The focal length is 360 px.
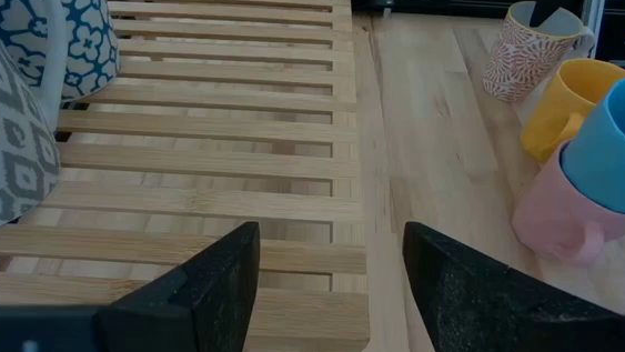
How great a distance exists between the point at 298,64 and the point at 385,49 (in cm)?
36.8

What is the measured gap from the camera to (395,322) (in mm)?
321

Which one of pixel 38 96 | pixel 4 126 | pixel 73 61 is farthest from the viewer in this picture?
pixel 73 61

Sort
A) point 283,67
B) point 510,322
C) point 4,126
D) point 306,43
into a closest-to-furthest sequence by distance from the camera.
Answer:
point 510,322, point 4,126, point 283,67, point 306,43

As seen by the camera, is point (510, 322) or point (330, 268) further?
point (330, 268)

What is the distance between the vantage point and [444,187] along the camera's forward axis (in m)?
0.417

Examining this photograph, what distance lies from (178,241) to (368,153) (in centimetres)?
31.8

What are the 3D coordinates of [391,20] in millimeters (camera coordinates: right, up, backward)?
(139, 276, -640)

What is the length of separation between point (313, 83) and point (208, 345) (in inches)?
8.04

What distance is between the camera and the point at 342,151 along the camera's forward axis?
0.687 feet

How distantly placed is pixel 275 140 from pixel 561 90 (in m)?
0.345

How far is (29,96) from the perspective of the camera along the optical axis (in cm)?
15.9

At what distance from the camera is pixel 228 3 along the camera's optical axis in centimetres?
31.1

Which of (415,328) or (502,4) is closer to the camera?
(415,328)

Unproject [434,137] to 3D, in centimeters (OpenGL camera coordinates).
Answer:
(15.7, 5.0, -46.6)

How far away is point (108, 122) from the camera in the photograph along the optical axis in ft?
0.671

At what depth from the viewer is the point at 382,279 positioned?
0.345m

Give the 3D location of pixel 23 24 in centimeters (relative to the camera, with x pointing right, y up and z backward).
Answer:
(-13.4, 7.0, -16.3)

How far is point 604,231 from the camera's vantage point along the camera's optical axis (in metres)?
0.299

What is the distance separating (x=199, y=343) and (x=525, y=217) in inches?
15.29

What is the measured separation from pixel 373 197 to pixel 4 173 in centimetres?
32.4

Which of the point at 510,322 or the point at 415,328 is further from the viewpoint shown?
the point at 415,328

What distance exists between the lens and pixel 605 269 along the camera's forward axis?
14.34 inches
